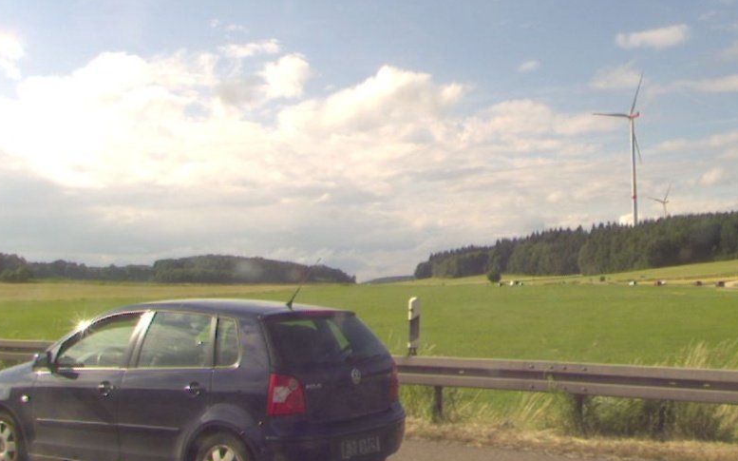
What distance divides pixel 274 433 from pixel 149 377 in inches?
46.0

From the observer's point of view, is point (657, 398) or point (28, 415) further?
point (657, 398)

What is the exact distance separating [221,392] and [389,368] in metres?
1.26

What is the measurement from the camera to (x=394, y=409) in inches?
274

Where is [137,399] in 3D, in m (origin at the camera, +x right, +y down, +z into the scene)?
(-1.63, 1.17, 6.81)

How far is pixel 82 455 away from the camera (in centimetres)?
717

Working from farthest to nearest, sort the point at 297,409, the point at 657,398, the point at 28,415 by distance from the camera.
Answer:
the point at 657,398, the point at 28,415, the point at 297,409

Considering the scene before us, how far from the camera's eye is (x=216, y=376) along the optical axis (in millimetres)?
6455

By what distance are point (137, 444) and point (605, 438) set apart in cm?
456

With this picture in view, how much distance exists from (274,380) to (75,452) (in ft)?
6.57

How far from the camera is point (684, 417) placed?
9172 mm

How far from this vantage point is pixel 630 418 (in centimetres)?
917

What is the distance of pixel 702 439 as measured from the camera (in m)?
9.06

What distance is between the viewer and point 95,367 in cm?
747

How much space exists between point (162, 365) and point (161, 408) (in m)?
0.41

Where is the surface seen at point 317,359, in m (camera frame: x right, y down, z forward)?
(-0.35, 0.87, 6.56)

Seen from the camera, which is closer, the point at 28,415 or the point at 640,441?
the point at 28,415

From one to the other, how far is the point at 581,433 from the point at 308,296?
3.58 m

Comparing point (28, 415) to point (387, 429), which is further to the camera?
point (28, 415)

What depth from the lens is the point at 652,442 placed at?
882cm

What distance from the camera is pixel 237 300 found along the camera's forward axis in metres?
7.25

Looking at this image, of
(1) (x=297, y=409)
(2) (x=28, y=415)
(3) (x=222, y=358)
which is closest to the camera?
(1) (x=297, y=409)

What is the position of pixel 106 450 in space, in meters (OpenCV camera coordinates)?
(-1.91, 1.55, 7.01)
